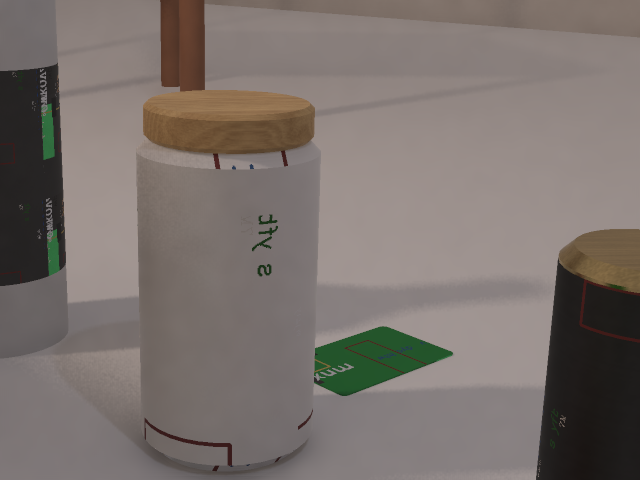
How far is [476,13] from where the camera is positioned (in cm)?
285.1

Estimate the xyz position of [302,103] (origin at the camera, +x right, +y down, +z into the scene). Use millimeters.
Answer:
(-7, -56, 424)

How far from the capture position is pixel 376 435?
1.544 ft

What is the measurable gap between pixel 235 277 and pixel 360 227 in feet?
1.349

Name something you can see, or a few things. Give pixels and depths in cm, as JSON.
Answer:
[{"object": "jar", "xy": [227, 275], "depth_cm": 40.4}]

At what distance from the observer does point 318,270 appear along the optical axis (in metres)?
0.702

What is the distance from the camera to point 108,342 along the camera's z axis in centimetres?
56.7

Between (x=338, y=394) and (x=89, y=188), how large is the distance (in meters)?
0.463

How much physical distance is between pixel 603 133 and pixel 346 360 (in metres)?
0.799

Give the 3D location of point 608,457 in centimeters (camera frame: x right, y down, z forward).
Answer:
(8.1, 6.1, 28.9)

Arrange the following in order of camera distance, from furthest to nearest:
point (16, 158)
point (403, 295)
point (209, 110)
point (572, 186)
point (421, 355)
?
point (572, 186)
point (403, 295)
point (421, 355)
point (16, 158)
point (209, 110)

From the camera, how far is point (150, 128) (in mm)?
407

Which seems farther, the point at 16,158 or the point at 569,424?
the point at 16,158

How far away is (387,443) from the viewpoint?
1.520 ft

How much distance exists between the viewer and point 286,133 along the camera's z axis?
40.1cm

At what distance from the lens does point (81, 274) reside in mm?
678

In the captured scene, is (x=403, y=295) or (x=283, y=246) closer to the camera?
(x=283, y=246)

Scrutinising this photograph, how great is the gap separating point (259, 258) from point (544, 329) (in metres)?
0.259
